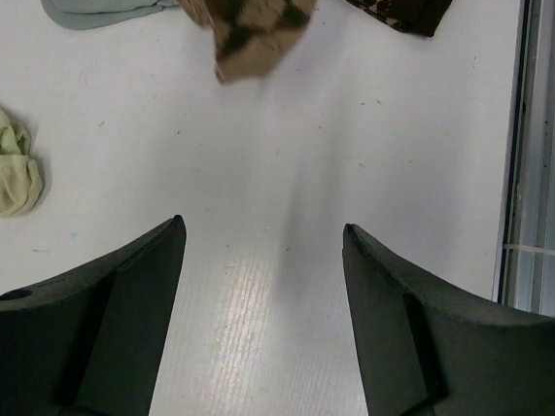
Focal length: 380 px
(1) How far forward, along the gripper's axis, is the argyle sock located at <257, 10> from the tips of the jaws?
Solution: 4.8 in
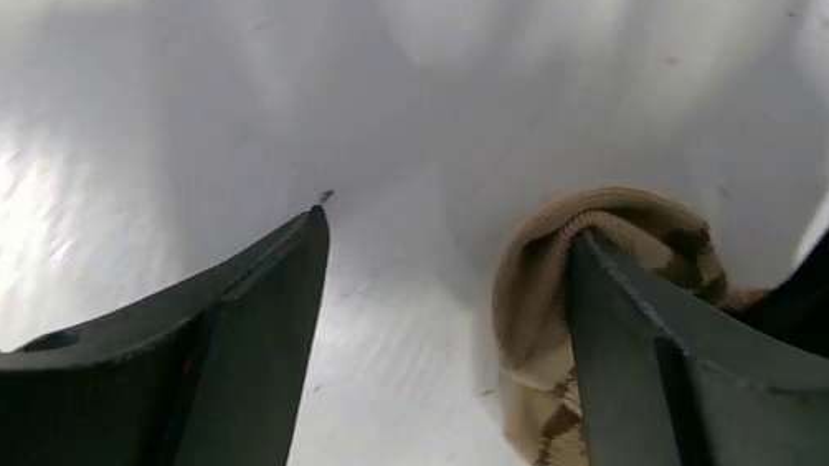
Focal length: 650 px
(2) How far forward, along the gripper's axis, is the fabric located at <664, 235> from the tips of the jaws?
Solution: 0.7 in
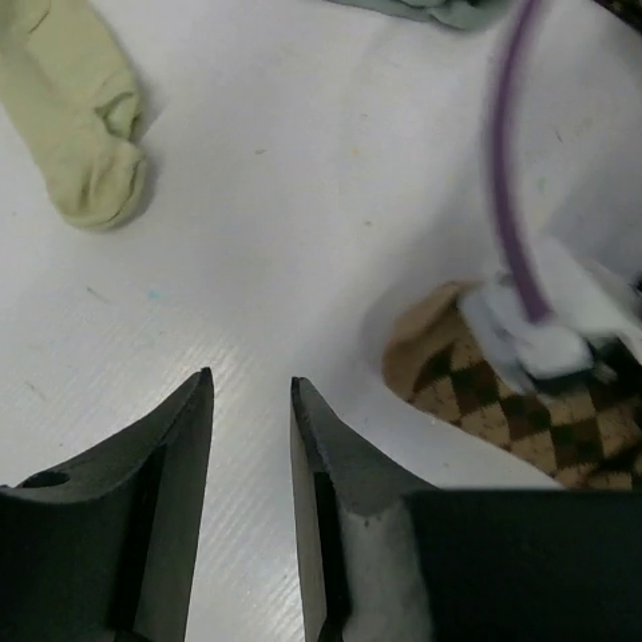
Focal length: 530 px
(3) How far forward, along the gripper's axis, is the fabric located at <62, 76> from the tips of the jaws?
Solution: 8.7 in
